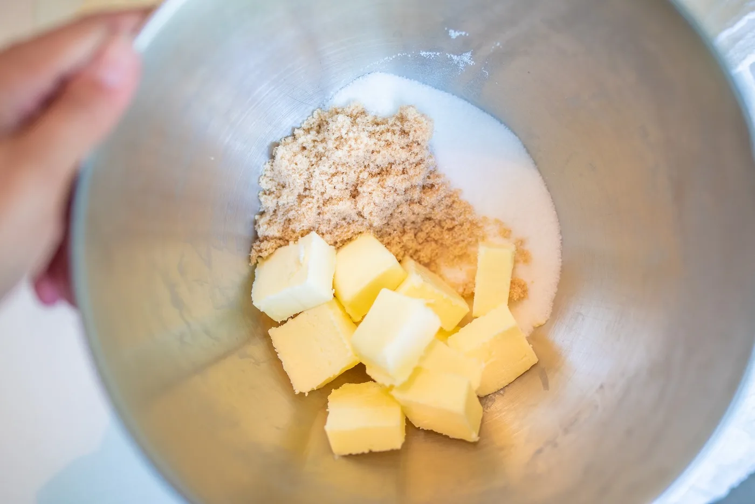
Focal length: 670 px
Measured across, the butter cube located at 394,336 comes to 1 in.
The straight-line distance between the mound of brown sugar located at 366,190 and the butter cube located at 394,336 is 2 in.
The mound of brown sugar has a depth from the camera of 9 in.
